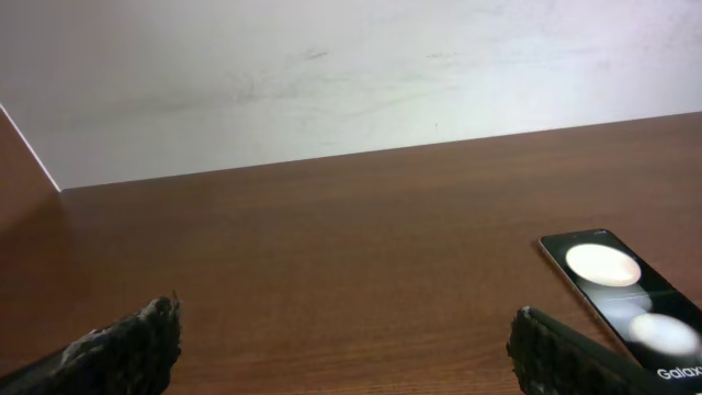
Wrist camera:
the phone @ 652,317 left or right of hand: right
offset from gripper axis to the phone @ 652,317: 23.4 centimeters right / 13.2 centimeters down
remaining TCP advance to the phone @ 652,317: 13.5 centimeters
